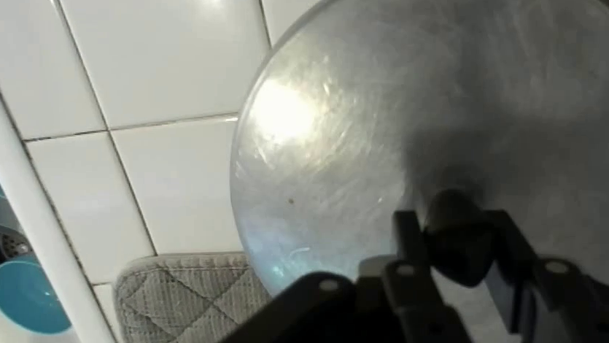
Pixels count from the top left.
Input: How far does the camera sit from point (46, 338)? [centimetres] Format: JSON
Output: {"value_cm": 68.5}
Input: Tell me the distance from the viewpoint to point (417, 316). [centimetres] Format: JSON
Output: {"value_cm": 9.9}
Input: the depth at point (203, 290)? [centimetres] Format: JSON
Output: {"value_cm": 37.9}
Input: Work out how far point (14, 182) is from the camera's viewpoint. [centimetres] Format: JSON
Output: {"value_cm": 36.5}
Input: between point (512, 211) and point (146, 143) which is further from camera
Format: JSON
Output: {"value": "point (146, 143)"}
